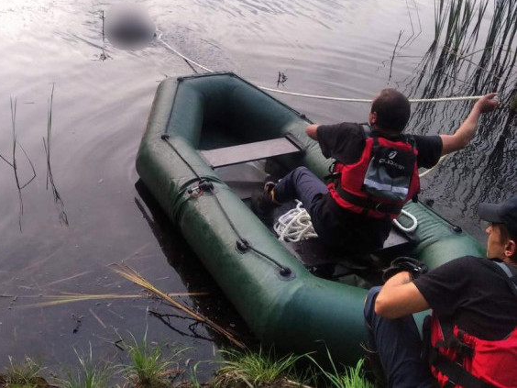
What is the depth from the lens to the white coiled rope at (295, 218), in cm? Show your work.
Edge pixels: (295, 200), (314, 237)
Physical size across the line of sight ≈ 25.5 cm
Apparent size = √((314 − 295)² + (237 − 200)²) = 42 px
Focal length ≈ 540 px
Distance from the camera = focal length × physical size ÷ apparent size = 540 × 25.5 ÷ 42 = 327.9 cm
